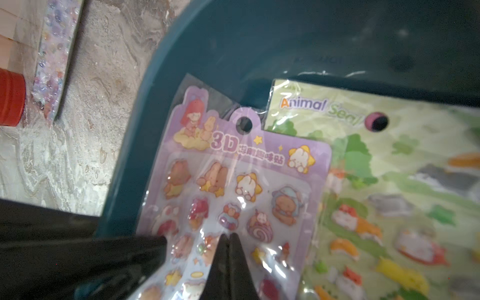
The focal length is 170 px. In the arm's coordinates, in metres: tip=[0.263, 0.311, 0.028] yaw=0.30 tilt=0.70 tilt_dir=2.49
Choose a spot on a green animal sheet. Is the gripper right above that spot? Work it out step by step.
Green animal sheet: pixel (389, 194)
Going straight down, the gripper lands at: (233, 241)
Error right in the picture ≈ 0.073 m
Error up in the picture ≈ 0.030 m
Picture right, in the arm's axes = (cos(yaw), sin(yaw)) = (cos(0.30), sin(0.30)) = (0.955, 0.296)
Picture up, in the arm's axes = (-sin(yaw), cos(yaw)) = (-0.296, 0.955)
Move = error right × picture right + error up × picture up = 0.073 × (0.955, 0.296) + 0.030 × (-0.296, 0.955) = (0.061, 0.050) m
Goal = tip + move = (0.263, 0.311) + (0.061, 0.050) = (0.324, 0.361) m
Distance to move = √(0.061² + 0.050²) = 0.079 m
Lined up (within 0.02 m)? 0.079 ≥ 0.02, so no
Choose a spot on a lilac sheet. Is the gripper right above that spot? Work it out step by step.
Lilac sheet: pixel (246, 176)
Going straight down, the gripper lands at: (233, 241)
Error right in the picture ≈ 0.006 m
Error up in the picture ≈ 0.036 m
Picture right, in the arm's axes = (cos(yaw), sin(yaw)) = (cos(0.30), sin(0.30)) = (0.955, 0.296)
Picture up, in the arm's axes = (-sin(yaw), cos(yaw)) = (-0.296, 0.955)
Move = error right × picture right + error up × picture up = 0.006 × (0.955, 0.296) + 0.036 × (-0.296, 0.955) = (-0.005, 0.036) m
Goal = tip + move = (0.263, 0.311) + (-0.005, 0.036) = (0.258, 0.347) m
Distance to move = √((-0.005)² + 0.036²) = 0.036 m
Lined up (within 0.02 m)? 0.036 ≥ 0.02, so no
